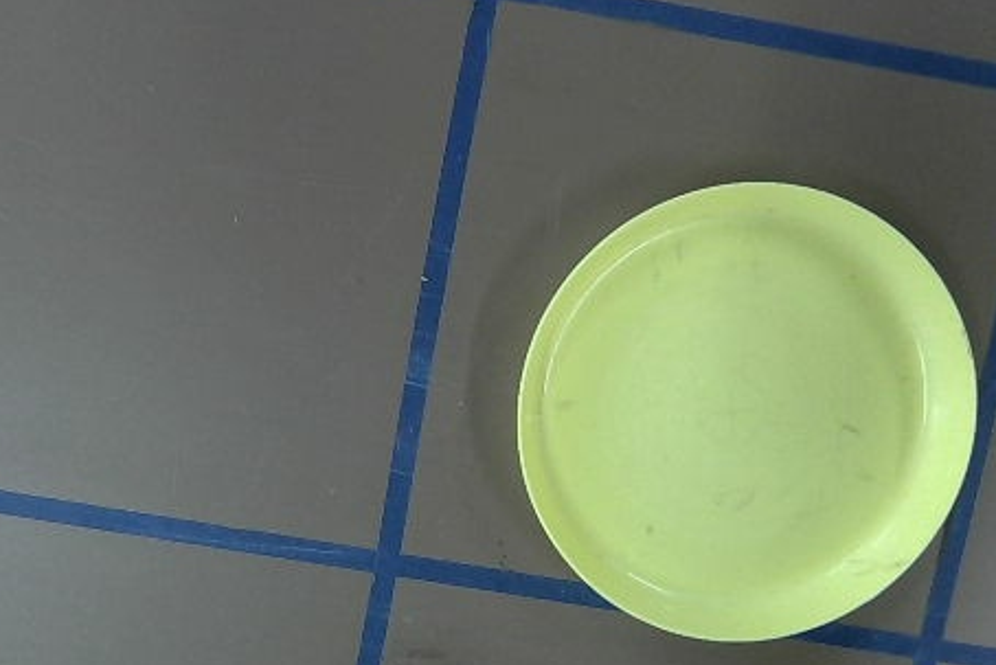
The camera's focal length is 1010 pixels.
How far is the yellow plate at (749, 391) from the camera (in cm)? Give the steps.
Real size: about 18.3 cm
Edge pixels: (518, 411), (975, 411)
Size in the image = 975 - 518 = 457 px
Depth = focal length * real size / size in the image = 1010 * 18.3 / 457 = 40.4 cm
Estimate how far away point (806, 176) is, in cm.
40.5
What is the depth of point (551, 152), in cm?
40.2
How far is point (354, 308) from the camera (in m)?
0.41
